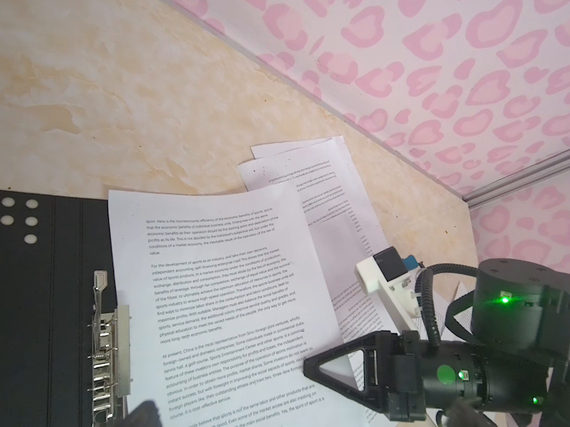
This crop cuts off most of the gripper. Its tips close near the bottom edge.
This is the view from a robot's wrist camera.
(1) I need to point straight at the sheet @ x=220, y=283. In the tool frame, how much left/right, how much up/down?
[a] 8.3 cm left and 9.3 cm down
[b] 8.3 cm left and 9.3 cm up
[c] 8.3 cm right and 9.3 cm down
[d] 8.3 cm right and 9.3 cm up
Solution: [a] 8.3 cm left and 9.3 cm down
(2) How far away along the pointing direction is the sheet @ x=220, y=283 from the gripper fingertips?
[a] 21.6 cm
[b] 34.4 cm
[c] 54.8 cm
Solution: [a] 21.6 cm
